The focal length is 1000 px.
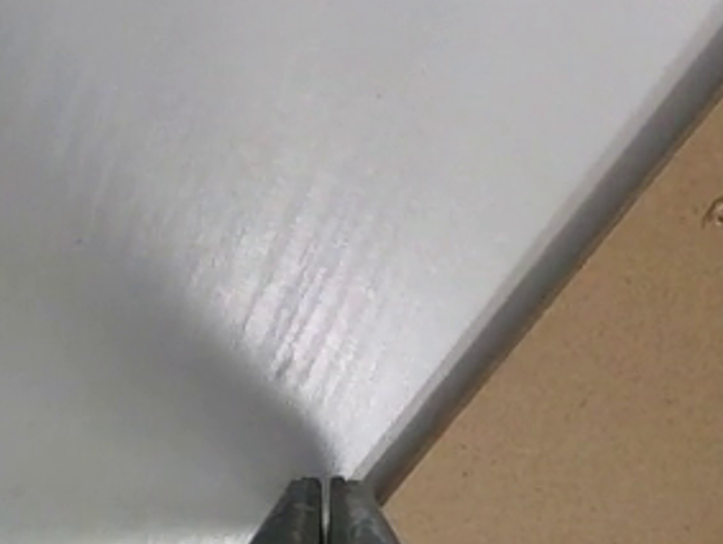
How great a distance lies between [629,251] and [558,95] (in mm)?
24

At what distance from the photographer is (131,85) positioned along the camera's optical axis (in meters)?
0.124

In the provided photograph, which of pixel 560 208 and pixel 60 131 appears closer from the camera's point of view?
pixel 60 131

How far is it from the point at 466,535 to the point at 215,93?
0.073m

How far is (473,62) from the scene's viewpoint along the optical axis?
14.0 cm

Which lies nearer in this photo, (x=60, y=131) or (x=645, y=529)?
(x=60, y=131)

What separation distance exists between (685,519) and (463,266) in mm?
55

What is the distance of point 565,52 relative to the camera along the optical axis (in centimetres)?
14.5

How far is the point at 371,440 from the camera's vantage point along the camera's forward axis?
0.492ft

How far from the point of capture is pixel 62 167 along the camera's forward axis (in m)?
0.123

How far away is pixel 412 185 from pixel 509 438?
40 mm

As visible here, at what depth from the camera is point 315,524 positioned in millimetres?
129

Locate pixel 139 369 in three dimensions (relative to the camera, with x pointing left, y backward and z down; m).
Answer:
(0.030, -0.133, 0.013)

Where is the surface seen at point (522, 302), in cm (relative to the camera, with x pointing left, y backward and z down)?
(-2.4, -15.3, 0.4)

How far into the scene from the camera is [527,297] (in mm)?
153

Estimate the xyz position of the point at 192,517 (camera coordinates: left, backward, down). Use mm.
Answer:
(25, -142, 35)

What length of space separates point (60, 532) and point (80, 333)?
0.097 ft

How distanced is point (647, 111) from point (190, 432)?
82mm

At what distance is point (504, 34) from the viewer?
14.0cm

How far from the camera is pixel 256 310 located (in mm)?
138
